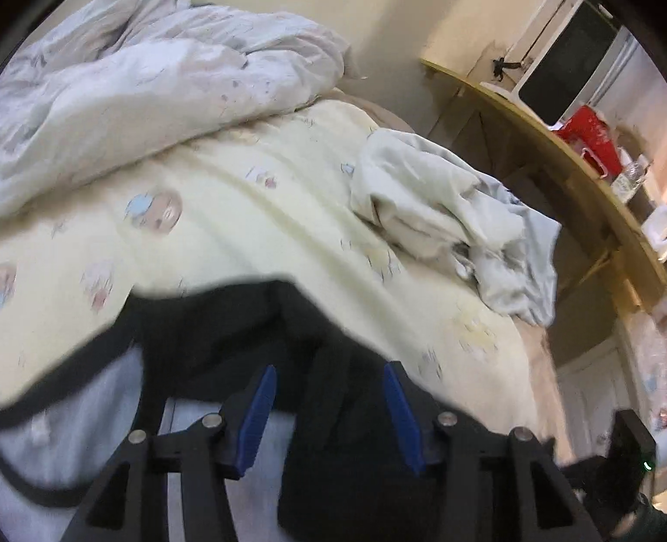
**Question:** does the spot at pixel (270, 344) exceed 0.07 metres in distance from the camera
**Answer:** yes

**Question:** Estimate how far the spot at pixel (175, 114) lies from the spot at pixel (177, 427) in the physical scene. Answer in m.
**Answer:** 0.25

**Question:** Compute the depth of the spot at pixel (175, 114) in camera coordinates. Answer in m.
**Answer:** 0.18

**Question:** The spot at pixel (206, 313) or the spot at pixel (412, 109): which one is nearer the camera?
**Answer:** spot at pixel (206, 313)

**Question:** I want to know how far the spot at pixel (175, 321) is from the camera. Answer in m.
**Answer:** 0.13

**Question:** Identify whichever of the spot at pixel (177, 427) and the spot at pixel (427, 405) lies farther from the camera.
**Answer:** spot at pixel (177, 427)

